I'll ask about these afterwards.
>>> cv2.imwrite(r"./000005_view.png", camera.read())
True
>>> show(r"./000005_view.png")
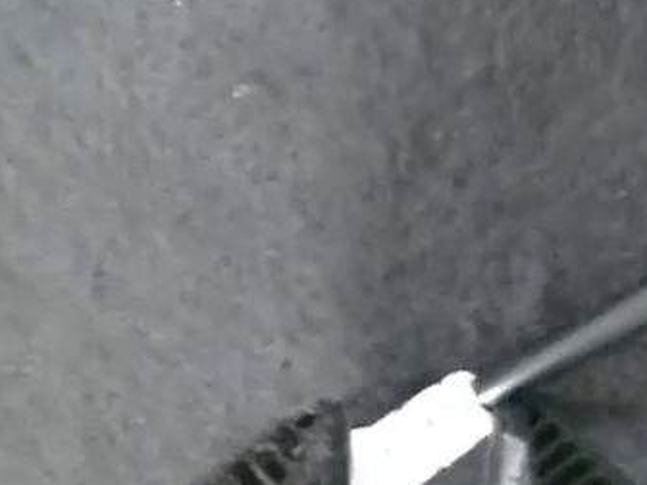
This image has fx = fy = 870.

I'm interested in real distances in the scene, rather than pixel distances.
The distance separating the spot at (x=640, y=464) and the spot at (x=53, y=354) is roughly 9cm.
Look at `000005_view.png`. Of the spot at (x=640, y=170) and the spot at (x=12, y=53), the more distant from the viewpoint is the spot at (x=12, y=53).
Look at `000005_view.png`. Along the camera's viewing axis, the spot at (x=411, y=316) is 12cm out.
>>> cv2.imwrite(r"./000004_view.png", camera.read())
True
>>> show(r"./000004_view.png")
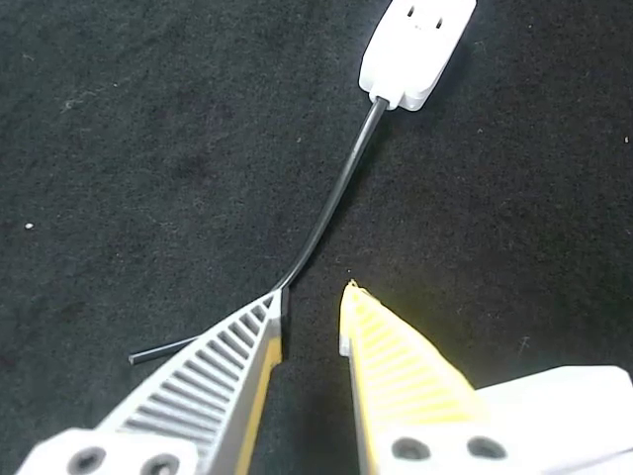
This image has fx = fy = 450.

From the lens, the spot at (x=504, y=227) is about 17cm away.
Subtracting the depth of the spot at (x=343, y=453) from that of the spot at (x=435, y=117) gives 4cm.
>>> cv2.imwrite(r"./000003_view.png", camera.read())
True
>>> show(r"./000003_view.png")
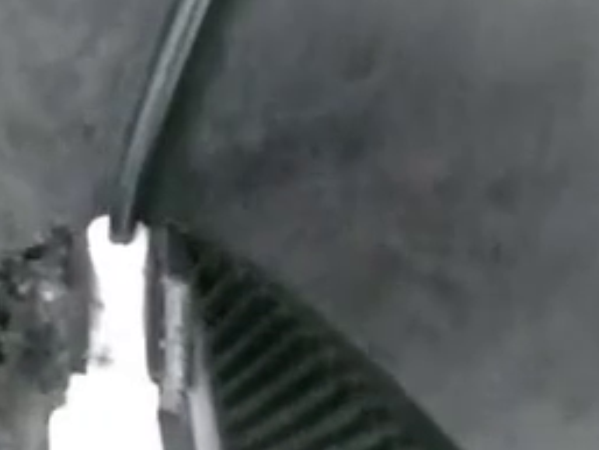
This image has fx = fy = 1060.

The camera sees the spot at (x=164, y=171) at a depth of 12cm.
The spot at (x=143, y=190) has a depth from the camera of 12cm.
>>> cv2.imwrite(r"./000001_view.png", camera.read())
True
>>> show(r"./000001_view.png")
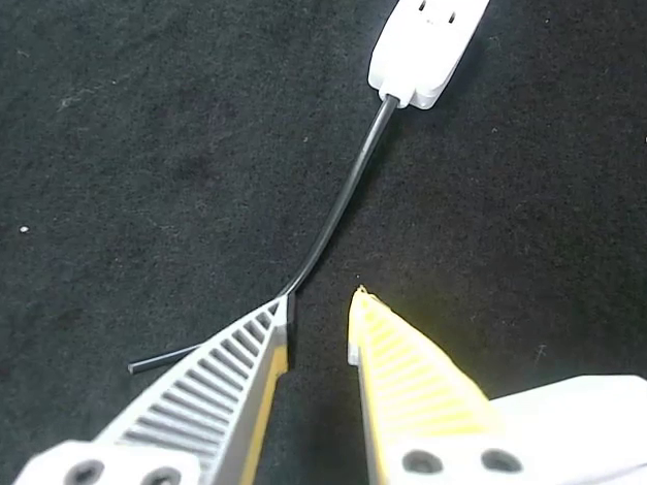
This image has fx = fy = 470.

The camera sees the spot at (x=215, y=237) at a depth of 16cm.
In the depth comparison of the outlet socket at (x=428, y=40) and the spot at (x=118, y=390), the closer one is the spot at (x=118, y=390).
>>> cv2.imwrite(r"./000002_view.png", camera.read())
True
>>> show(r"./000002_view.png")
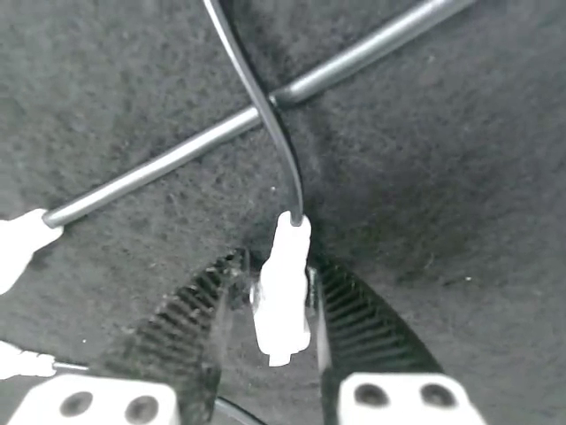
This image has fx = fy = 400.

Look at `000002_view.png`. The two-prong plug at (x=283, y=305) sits 11cm from the camera.
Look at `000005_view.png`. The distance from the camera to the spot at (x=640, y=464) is 12cm.
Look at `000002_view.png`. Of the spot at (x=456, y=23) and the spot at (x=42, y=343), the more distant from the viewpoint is the spot at (x=42, y=343).
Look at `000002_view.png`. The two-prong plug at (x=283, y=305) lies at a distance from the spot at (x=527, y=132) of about 7cm.
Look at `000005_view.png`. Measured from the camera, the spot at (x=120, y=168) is 13cm away.
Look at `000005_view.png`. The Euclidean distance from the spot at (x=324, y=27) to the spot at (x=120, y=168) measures 4cm.
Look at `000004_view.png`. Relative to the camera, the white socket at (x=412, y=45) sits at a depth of 17cm.
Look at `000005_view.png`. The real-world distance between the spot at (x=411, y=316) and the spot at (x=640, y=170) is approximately 4cm.
